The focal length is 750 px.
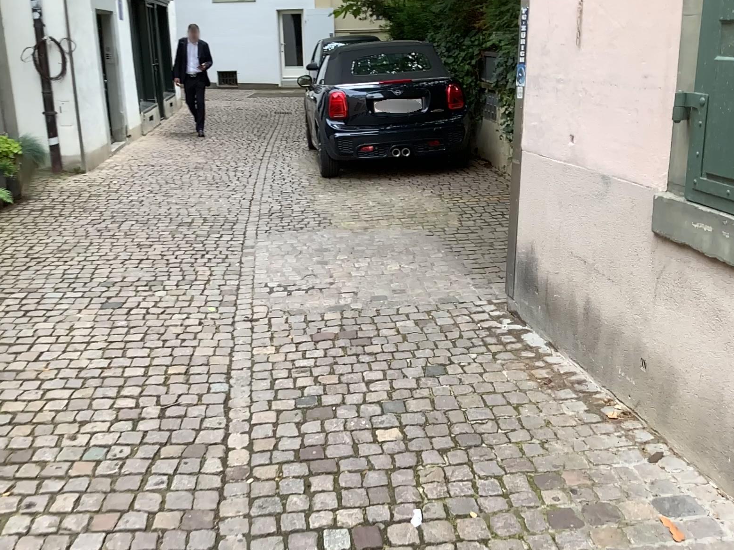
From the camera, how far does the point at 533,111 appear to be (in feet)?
11.9

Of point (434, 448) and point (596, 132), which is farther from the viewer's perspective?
point (596, 132)

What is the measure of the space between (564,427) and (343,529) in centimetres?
101

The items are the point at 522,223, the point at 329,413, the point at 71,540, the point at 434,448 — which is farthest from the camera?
the point at 522,223

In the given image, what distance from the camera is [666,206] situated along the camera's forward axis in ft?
8.24

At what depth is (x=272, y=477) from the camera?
264cm

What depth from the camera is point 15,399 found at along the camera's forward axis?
3158 millimetres

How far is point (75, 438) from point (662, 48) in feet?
8.47

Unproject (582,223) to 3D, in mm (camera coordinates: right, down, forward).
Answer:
(926, -221, 3260)

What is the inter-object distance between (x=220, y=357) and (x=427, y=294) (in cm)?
139

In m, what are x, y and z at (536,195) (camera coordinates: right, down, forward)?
(0.82, -0.39, 3.66)

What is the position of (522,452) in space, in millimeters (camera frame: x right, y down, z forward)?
(560, 640, 2750)

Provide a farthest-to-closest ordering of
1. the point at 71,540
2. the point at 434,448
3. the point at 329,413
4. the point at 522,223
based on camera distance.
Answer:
the point at 522,223
the point at 329,413
the point at 434,448
the point at 71,540

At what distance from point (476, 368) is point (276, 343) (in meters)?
1.01

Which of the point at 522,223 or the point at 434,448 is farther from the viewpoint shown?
the point at 522,223

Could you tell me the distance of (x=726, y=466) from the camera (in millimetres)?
2447

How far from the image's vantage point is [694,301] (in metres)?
2.53

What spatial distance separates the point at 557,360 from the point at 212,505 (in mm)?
1735

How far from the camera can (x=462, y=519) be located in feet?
7.83

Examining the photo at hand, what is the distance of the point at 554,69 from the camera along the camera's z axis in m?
3.35

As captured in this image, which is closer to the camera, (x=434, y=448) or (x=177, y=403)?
(x=434, y=448)

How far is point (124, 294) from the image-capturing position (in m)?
4.50

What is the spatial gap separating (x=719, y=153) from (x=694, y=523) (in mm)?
1133
